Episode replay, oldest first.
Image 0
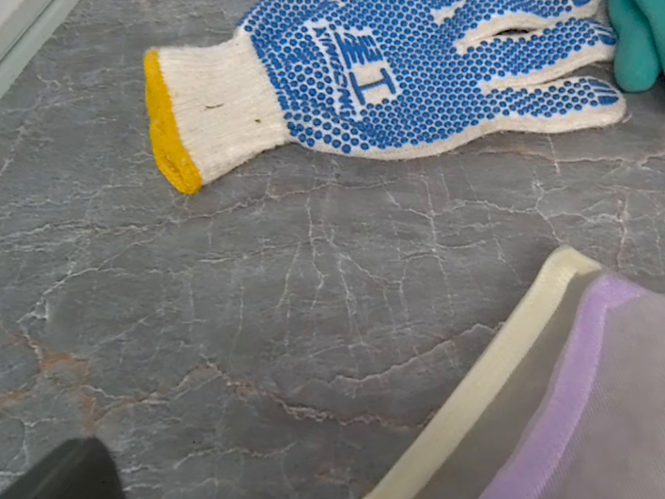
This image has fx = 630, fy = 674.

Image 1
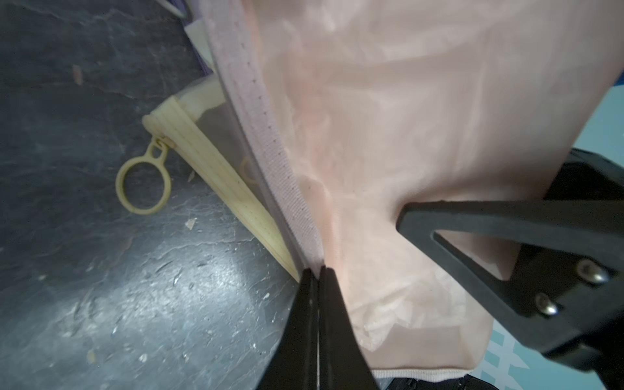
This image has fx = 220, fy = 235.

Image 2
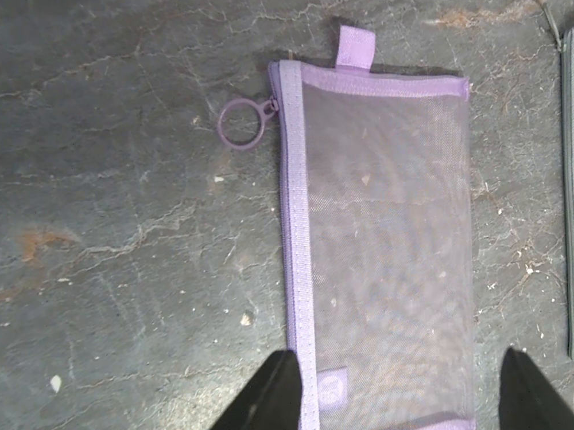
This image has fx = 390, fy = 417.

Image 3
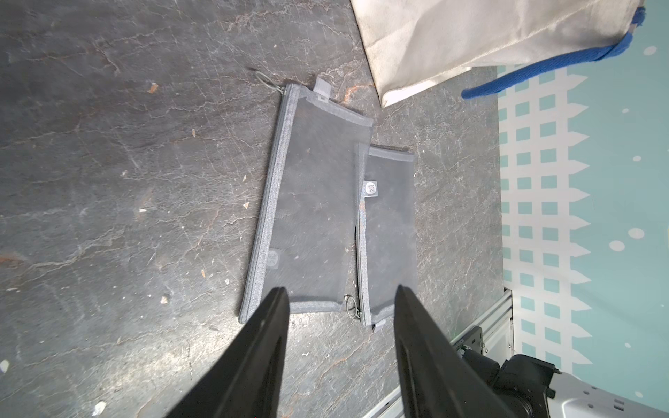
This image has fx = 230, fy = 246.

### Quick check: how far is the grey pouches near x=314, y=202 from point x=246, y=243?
87 mm.

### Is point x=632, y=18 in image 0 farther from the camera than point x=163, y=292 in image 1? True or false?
True.

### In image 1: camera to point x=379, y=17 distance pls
74 mm.

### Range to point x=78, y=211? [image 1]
90 mm.

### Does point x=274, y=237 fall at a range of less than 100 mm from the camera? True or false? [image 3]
False.

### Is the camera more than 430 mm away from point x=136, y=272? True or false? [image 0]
False.

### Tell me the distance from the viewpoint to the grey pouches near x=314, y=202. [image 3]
274 mm.

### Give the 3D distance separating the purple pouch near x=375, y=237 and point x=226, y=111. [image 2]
101 mm.

